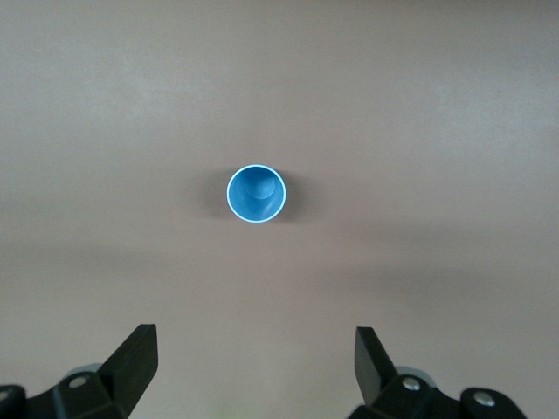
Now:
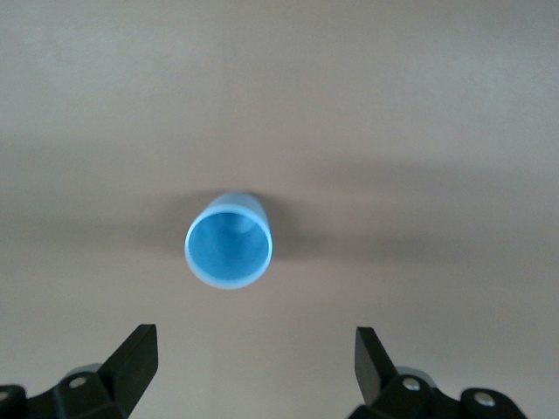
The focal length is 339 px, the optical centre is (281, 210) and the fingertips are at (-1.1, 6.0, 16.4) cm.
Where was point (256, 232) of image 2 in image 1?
[274, 193]
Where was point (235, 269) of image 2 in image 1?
[258, 214]
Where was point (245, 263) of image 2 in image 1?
[266, 211]
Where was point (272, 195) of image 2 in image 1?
[288, 169]
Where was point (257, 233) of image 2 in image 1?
[274, 196]
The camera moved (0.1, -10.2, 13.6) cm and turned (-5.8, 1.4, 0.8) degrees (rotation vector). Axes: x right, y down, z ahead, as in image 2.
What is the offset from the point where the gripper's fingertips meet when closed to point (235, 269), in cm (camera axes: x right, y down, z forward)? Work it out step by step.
Same point in image 1: (258, 214)
Lens distortion: small
Without the rotation = (258, 214) rotated by (5.8, -1.4, -0.8) degrees = (249, 180)
Disparity in y = 180 - 269 = -89 px
Pixels from centre = 180 - 210 = -30 px
Depth = (focal length * move down - pixels from centre * move ahead) / disparity = (339 * (-10.2) - (-30) * 13.6) / (-89) = (-3457.8 - (-408)) / (-89) = -3049.8 / (-89) = 34.3 cm
Right of the camera = (x - centre x) * depth / focal length = (235 - 281) * 34.3 / 339 = -4.7 cm
Down from the camera = (y - centre y) * depth / focal length = (269 - 210) * 34.3 / 339 = 6.0 cm
Offset = (right, down, depth) - fingertips = (-4.7, 6.0, 34.3) - (-1.1, 6.0, 16.4) = (-3.6, 0.0, 17.9) cm
Is that point where the fingertips would close? no
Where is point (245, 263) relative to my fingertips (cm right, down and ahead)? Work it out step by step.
Same point in image 1: (266, 211)
Lens distortion: small
Without the rotation = (266, 211) rotated by (5.8, -1.4, -0.8) degrees = (257, 177)
Disparity in y = 177 - 263 = -86 px
Pixels from centre = 177 - 210 = -33 px
Depth = (focal length * move down - pixels from centre * move ahead) / disparity = (339 * (-10.2) - (-33) * 13.6) / (-86) = (-3457.8 - (-448.8)) / (-86) = -3009 / (-86) = 35.0 cm
Right of the camera = (x - centre x) * depth / focal length = (245 - 281) * 35.0 / 339 = -3.7 cm
Down from the camera = (y - centre y) * depth / focal length = (263 - 210) * 35.0 / 339 = 5.5 cm
Offset = (right, down, depth) - fingertips = (-3.7, 5.5, 35.0) - (-1.1, 6.0, 16.4) = (-2.6, -0.5, 18.6) cm
Is that point where the fingertips would close? no
